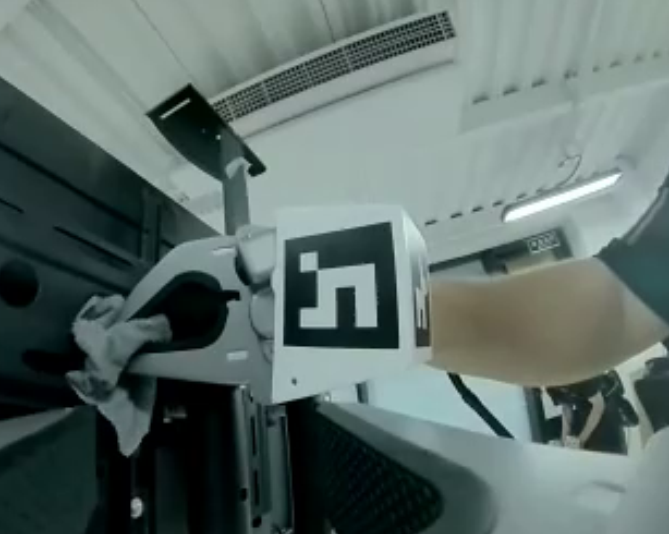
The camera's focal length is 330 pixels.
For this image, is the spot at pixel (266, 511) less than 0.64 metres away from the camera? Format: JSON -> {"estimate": true}
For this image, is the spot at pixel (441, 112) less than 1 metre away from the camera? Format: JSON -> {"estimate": false}
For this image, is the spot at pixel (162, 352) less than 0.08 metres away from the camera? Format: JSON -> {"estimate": false}
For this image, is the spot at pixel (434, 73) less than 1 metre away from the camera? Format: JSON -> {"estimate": false}
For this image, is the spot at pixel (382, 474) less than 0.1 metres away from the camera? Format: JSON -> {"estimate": true}
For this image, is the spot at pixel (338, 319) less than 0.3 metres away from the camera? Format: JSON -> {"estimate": true}
